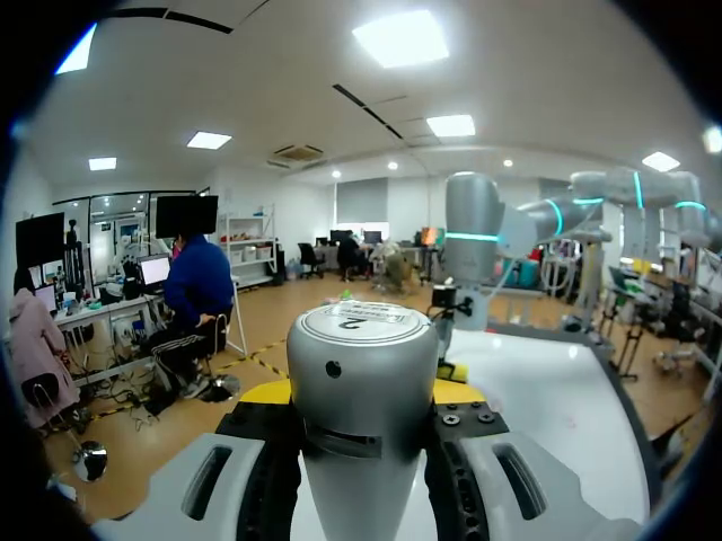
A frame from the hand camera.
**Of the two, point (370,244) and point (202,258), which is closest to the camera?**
point (202,258)

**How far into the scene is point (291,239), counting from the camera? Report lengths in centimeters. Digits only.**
532

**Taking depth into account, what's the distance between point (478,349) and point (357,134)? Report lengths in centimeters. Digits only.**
358

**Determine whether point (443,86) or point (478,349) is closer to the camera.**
point (478,349)

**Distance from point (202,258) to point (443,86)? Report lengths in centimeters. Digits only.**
260

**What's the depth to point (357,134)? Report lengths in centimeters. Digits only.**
318

